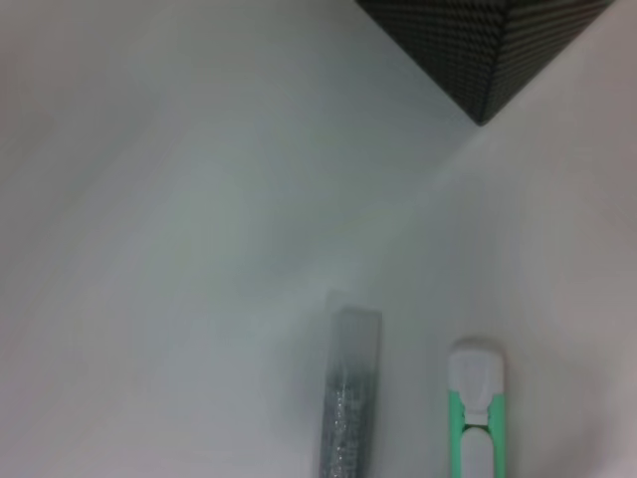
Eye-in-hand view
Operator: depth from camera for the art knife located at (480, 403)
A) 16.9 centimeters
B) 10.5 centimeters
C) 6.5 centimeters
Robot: A
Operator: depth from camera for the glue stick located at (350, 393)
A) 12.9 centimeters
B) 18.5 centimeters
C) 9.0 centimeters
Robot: B
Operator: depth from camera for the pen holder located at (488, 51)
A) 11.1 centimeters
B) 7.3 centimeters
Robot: A
